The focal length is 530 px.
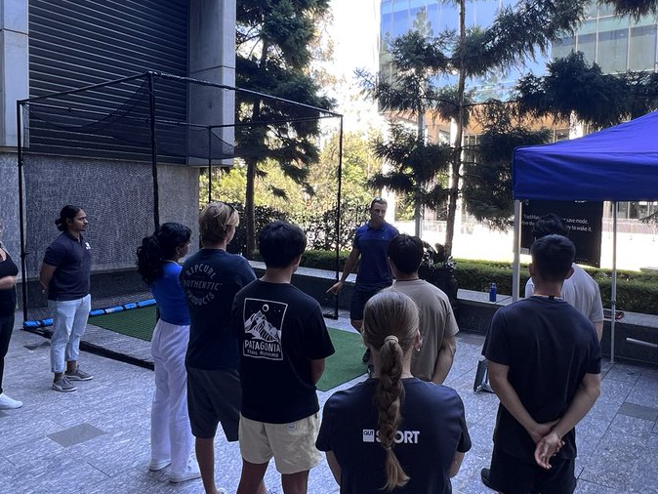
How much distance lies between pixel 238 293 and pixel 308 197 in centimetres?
1311

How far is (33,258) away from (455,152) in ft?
23.4

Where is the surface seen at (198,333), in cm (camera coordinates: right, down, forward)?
(-65, 43, 281)

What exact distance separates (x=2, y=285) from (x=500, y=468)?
3.77m

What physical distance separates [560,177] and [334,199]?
1514 cm

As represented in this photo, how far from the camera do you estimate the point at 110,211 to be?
9.48 meters

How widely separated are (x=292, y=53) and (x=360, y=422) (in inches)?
463

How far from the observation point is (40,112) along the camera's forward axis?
852 cm

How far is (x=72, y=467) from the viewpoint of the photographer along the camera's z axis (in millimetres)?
3789

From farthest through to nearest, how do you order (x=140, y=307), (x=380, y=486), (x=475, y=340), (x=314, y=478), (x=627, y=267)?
(x=627, y=267) > (x=140, y=307) > (x=475, y=340) > (x=314, y=478) > (x=380, y=486)

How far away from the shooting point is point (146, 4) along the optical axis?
10.0m

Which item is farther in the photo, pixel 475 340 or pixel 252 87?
pixel 252 87

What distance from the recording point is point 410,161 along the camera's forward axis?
31.9ft

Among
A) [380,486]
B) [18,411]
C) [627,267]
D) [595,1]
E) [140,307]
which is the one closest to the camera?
[380,486]

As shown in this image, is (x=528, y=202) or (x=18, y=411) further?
(x=528, y=202)

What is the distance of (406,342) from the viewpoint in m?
1.50

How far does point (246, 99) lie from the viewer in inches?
505

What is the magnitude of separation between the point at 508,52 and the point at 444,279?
5.59 meters

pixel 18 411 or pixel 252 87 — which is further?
pixel 252 87

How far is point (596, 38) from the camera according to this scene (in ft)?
67.6

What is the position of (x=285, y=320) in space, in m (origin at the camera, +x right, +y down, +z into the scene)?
(-0.16, 0.30, 2.22)

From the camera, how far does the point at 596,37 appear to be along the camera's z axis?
20566 mm

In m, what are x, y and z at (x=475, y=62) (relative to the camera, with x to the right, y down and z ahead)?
(2.82, -3.50, 9.56)
